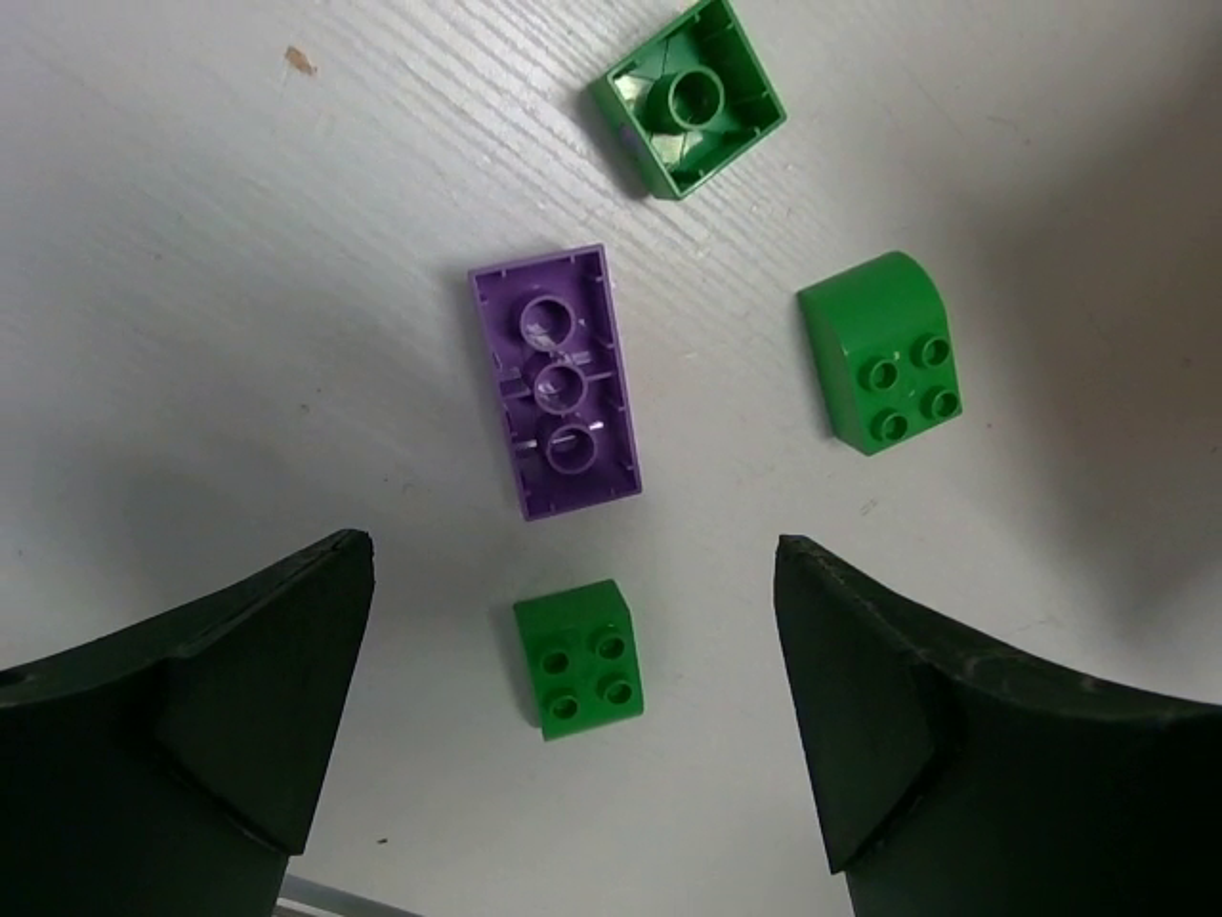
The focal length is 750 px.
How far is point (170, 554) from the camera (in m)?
0.195
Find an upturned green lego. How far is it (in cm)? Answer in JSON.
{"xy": [692, 98], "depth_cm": 17.5}
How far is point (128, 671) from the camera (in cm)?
7.7
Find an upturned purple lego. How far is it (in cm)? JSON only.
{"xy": [560, 405], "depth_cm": 18.3}
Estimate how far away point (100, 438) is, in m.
0.182
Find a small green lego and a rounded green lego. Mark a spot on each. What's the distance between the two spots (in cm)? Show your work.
Small green lego: pixel (579, 660), depth ~ 21.3 cm
Rounded green lego: pixel (881, 354), depth ~ 20.2 cm
Gap across the image ~ 11.8 cm
Depth gap = 21.3 - 20.2 = 1.1 cm
Distance = sqrt(gap across the image**2 + depth gap**2) = sqrt(11.8**2 + 1.1**2) = 11.9 cm
